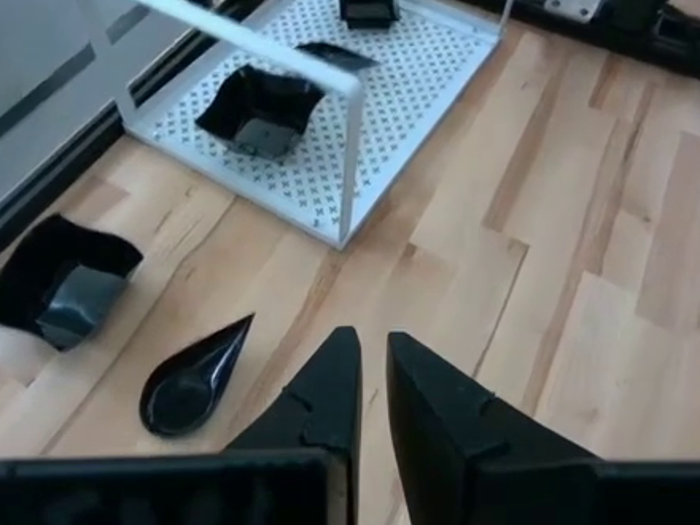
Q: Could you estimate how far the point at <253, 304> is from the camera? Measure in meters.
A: I'd estimate 0.378 meters.
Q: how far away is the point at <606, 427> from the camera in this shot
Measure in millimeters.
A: Roughly 346 millimeters from the viewpoint.
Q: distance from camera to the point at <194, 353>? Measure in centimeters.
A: About 33.9 centimeters from the camera.
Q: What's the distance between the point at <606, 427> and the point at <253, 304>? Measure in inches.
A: About 10.1 inches apart.
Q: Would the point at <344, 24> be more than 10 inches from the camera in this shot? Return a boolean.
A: True
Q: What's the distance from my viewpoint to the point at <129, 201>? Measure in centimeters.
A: Roughly 42.0 centimeters.
